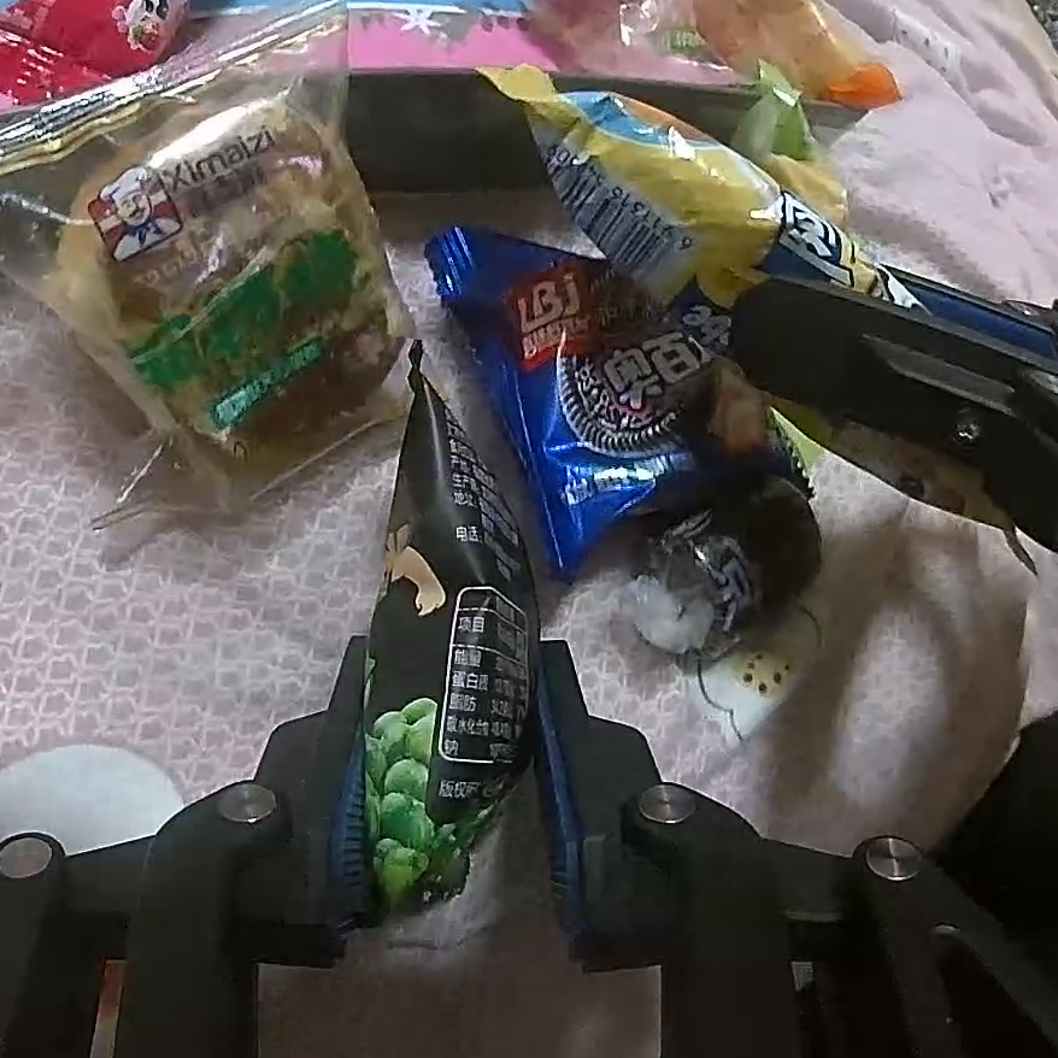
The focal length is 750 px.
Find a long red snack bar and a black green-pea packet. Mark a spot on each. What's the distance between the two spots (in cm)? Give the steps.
Long red snack bar: pixel (109, 17), depth ≈ 10.1 cm
Black green-pea packet: pixel (457, 626), depth ≈ 9.5 cm
Gap in the image plane ≈ 11.6 cm
Depth gap = 10.1 − 9.5 = 0.6 cm
Distance = √(gap in the image plane² + depth gap²) = √(11.6² + 0.6²) = 11.6 cm
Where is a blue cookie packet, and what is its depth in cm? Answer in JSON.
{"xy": [598, 387], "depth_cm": 12.9}
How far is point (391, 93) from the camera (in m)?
0.115
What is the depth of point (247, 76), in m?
0.090
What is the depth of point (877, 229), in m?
0.205
